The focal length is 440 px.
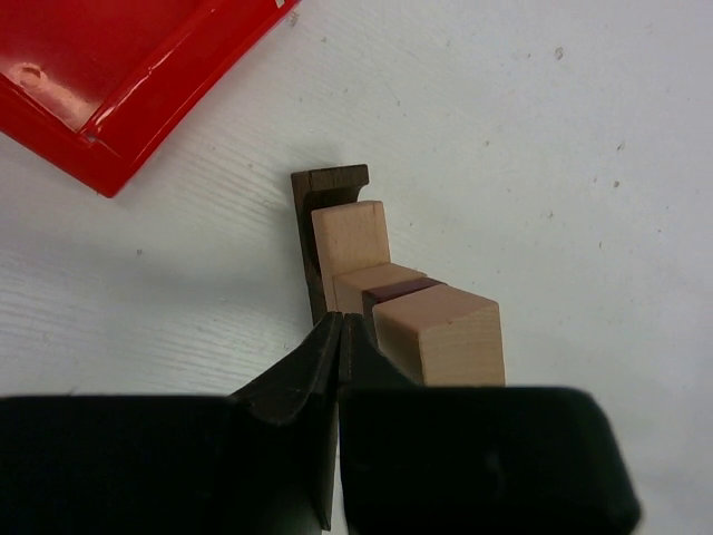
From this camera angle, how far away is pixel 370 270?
192 mm

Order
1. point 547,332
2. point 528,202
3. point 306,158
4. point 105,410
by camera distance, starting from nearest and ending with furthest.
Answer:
point 105,410 < point 306,158 < point 528,202 < point 547,332

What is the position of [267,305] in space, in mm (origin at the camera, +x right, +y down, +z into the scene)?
(-50, 18, 227)

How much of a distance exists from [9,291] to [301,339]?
0.131 meters

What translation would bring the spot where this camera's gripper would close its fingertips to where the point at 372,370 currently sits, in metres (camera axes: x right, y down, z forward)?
(0.010, -0.003, -0.056)

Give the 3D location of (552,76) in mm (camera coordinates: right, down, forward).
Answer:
(126, -130, 287)

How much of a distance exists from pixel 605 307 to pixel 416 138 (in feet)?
0.741

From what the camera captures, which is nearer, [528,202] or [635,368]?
[528,202]

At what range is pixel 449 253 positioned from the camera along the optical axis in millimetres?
274

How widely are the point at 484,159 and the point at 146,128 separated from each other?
19.4 cm

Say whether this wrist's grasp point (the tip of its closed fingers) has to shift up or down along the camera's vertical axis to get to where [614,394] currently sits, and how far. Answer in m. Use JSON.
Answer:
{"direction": "down", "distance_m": 0.085}

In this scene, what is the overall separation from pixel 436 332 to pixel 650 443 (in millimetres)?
416

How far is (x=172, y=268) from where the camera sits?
0.203 meters

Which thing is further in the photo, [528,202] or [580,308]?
[580,308]

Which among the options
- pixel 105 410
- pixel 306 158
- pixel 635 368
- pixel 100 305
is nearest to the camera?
pixel 105 410

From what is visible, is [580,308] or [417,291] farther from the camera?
[580,308]

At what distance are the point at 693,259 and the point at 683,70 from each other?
166 millimetres

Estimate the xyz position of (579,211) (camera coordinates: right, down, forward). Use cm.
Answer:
(16.0, -4.4, 32.0)

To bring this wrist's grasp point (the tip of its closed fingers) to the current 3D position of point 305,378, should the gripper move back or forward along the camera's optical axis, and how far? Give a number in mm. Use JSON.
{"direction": "back", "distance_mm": 60}

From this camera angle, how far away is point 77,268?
0.611 ft

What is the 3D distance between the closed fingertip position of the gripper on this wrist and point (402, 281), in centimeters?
4.0

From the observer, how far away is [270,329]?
22.9cm

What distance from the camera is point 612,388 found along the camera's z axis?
0.380 m

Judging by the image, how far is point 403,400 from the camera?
0.034m

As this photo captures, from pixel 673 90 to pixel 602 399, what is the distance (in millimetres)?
262

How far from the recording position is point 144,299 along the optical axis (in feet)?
0.655

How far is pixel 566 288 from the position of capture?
1.084 ft
